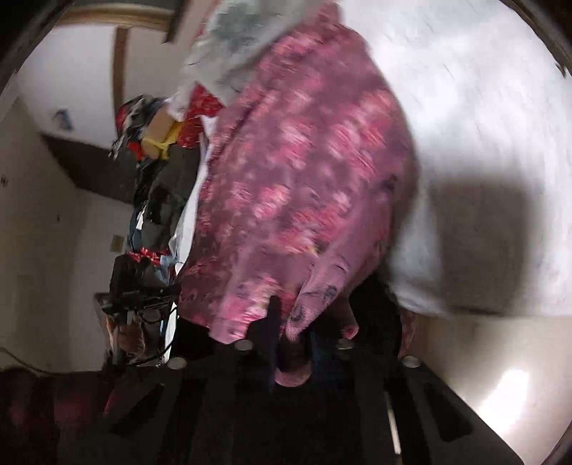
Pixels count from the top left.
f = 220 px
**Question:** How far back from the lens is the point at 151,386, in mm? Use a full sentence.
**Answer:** In camera coordinates, the point at 151,386 has a depth of 50 millimetres.

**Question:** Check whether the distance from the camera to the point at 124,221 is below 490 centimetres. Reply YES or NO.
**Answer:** YES

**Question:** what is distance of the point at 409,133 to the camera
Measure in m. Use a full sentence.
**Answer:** The depth of the point at 409,133 is 0.108 metres.

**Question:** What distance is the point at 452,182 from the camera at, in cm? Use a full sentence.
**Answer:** From where the picture was taken, the point at 452,182 is about 9.0 centimetres away.

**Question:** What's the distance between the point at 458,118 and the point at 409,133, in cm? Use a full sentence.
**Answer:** The distance of the point at 458,118 from the point at 409,133 is about 3.5 centimetres.

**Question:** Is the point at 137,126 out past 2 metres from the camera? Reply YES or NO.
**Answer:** NO

